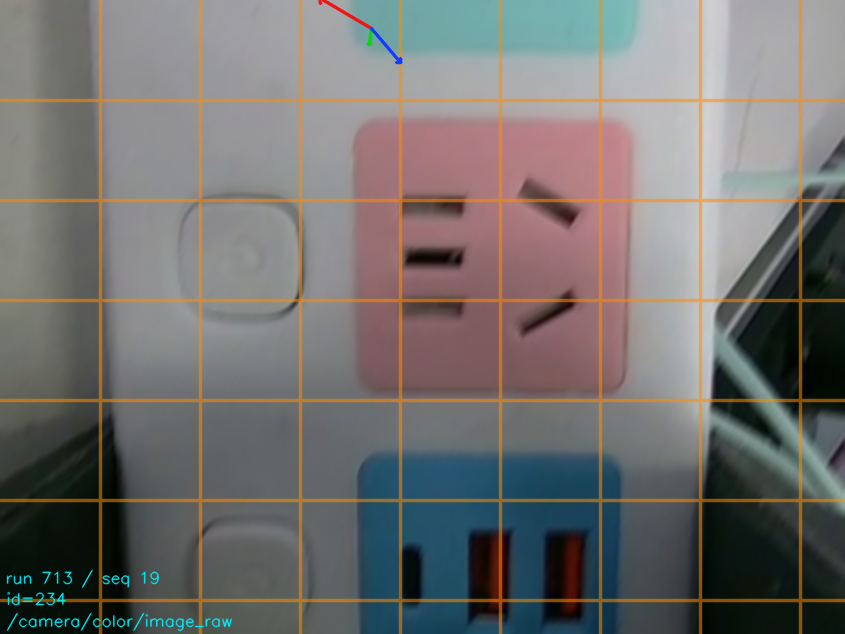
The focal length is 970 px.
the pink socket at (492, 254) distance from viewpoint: 11.4 cm
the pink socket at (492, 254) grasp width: 3.2 cm
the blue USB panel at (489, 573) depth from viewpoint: 12.0 cm
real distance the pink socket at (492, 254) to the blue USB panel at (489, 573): 4.0 cm
